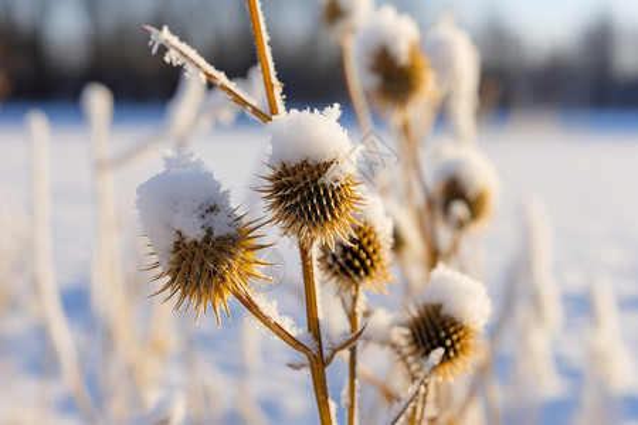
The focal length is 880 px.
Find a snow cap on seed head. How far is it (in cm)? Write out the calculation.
Location: (183, 204)
Edges: (153, 247), (207, 169)
Span in pixels = sqrt((207 - 153)^2 + (247 - 169)^2) = 95 px
Real span ≈ 2.8 cm
Depth = focal length * real span / span in pixels = 880 * 2.8 / 95 = 25.9 cm
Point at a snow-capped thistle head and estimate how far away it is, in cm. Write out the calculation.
Location: (196, 235)
Edges: (165, 157), (227, 313)
Span in pixels = sqrt((227 - 165)^2 + (313 - 157)^2) = 168 px
Real span ≈ 5.0 cm
Depth = focal length * real span / span in pixels = 880 * 5.0 / 168 = 26.2 cm
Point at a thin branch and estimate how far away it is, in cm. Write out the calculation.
Location: (202, 67)
Edges: (142, 26), (271, 119)
Span in pixels = sqrt((271 - 142)^2 + (119 - 26)^2) = 159 px
Real span ≈ 4.6 cm
Depth = focal length * real span / span in pixels = 880 * 4.6 / 159 = 25.5 cm
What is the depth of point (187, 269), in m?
0.263
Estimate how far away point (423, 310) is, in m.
0.352
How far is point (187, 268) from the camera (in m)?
0.262
